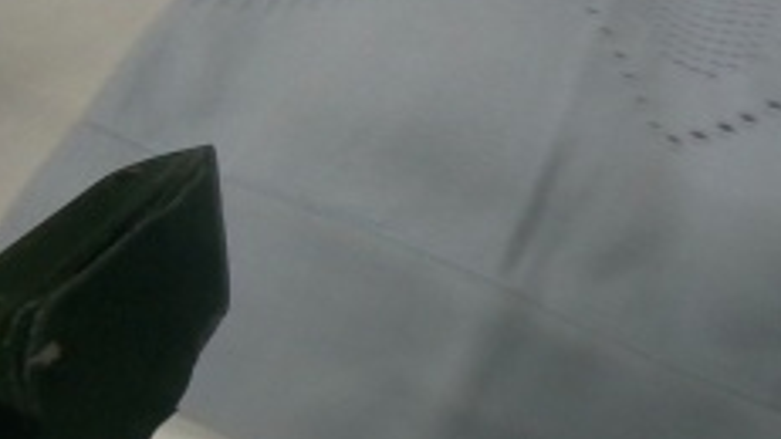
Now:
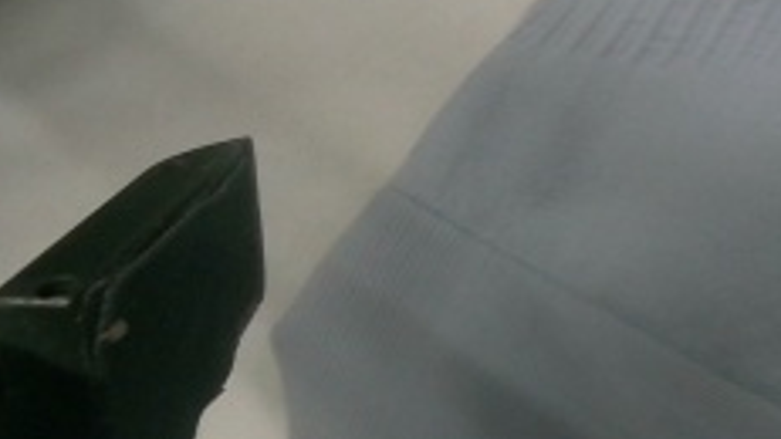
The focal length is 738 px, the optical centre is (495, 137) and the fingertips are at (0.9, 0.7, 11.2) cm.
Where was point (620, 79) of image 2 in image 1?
[253, 23]
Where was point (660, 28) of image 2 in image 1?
out of view
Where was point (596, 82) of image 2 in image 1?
[236, 28]
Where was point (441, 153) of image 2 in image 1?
[118, 90]
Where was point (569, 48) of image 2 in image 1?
[216, 6]
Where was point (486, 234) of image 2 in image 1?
[152, 143]
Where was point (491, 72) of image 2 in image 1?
[158, 28]
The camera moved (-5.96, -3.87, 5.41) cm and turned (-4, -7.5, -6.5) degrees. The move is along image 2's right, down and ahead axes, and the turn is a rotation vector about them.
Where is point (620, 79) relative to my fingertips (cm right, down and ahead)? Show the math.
Match in image 1: (253, 23)
Lens distortion: small
Without the rotation = (253, 23) rotated by (4, 7.5, 6.5) degrees = (370, -47)
Shift in x = 370 - 620 = -250 px
Pixels from centre = 370 - 495 = -125 px
Depth = (focal length · move right - pixels from centre · move ahead) / shift = (738 · (-5.96) - (-125) · 5.41) / (-250) = (-4398.48 - (-676.25)) / (-250) = -3722.23 / (-250) = 14.9 cm
Right of the camera = (x - centre x) · depth / focal length = (620 - 495) · 14.9 / 738 = 2.5 cm
Down from the camera = (y - centre y) · depth / focal length = (79 - 137) · 14.9 / 738 = -1.2 cm
From the fingertips = (right, down, depth) - fingertips = (2.5, -1.2, 14.9) - (0.9, 0.7, 11.2) = (1.6, -1.9, 3.7) cm
Between the fingers? no
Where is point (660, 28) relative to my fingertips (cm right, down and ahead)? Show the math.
Match in image 1: out of view, so can't triangulate
Depth ≈ 14.9 cm
Right of the camera = (x - centre x) · depth / focal length = (660 - 495) · 14.9 / 738 = 3.3 cm
Down from the camera = (y - centre y) · depth / focal length = (28 - 137) · 14.9 / 738 = -2.2 cm
From the fingertips = (right, down, depth) - fingertips = (3.3, -2.2, 14.9) - (0.9, 0.7, 11.2) = (2.4, -2.9, 3.7) cm
Between the fingers? no
